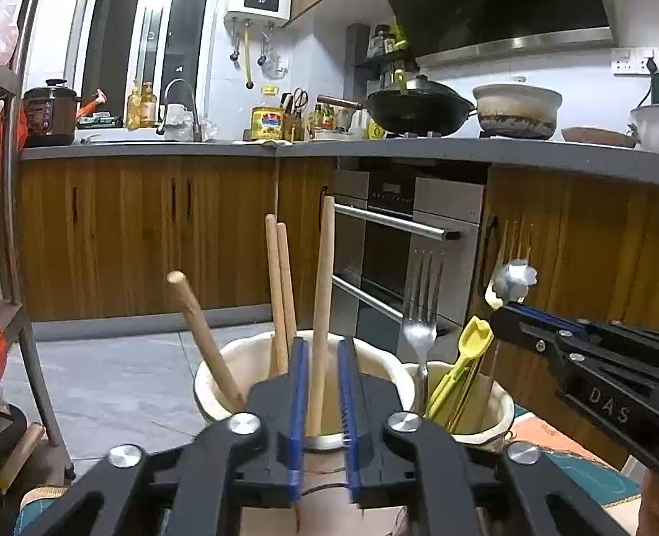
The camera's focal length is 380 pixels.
In this picture, how far from the camera is pixel 82,266, in centimetres? Reply in plain English.
The distance between the lens and pixel 82,266 is 127 centimetres.

In this picture, how far from the camera is pixel 188,251, in centimetres? Reply in plain English.
The distance between the lens and pixel 188,251 is 148 centimetres.

In this picture, how far from the camera is pixel 89,73, in centimetres? Reply in plain English.
The distance between the lens and pixel 89,73 is 159 centimetres.

In this picture, how far from the camera is pixel 41,174, in centimetres? Reply in plain English.
The distance between the lens and pixel 41,174 is 110 centimetres.

In this picture, how far from the camera is pixel 219,297, in centimetres? Reply in plain English.
The distance between the lens and pixel 219,297 is 160 centimetres.

